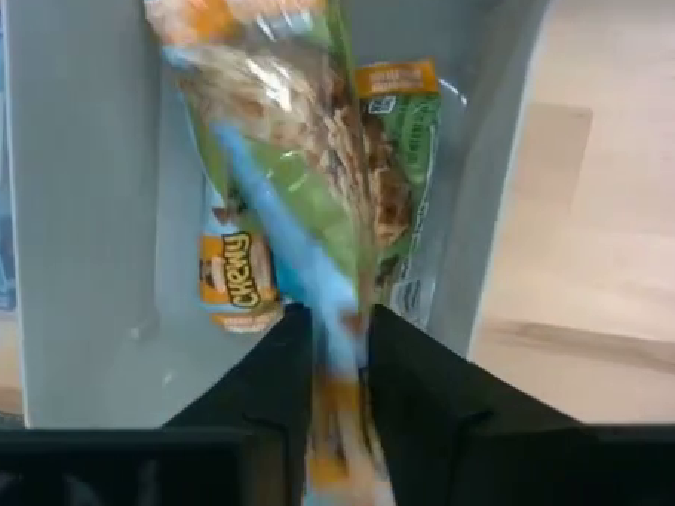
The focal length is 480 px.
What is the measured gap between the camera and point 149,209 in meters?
0.196

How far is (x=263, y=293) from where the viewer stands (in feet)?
0.612

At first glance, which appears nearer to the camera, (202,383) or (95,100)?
(95,100)

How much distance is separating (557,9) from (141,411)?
23.5 centimetres

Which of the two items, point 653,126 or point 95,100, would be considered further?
point 653,126

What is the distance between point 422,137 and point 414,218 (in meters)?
0.028

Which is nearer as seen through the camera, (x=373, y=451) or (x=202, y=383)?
(x=373, y=451)

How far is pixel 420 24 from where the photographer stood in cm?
17.7

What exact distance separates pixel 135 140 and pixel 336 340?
0.128 metres

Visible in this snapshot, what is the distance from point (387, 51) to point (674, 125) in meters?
0.110

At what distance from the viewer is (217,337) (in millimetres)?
219

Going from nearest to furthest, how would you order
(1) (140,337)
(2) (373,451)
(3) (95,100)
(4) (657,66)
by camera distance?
(2) (373,451) → (3) (95,100) → (4) (657,66) → (1) (140,337)

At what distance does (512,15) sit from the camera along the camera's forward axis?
151 millimetres

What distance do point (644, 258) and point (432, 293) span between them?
0.085m

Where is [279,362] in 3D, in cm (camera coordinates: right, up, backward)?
(-0.9, -1.7, -7.5)

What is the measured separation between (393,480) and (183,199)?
5.93 inches

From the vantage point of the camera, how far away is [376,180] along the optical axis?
0.166m

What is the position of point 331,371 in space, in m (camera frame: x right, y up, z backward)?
(-0.001, -0.023, -0.096)

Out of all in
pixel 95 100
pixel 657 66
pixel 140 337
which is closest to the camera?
pixel 95 100

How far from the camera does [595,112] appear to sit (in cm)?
18.8

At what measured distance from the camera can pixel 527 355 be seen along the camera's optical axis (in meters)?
0.215

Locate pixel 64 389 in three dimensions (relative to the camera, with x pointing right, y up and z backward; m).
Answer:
(-0.093, -0.046, -0.157)

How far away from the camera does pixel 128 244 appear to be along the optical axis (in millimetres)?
185
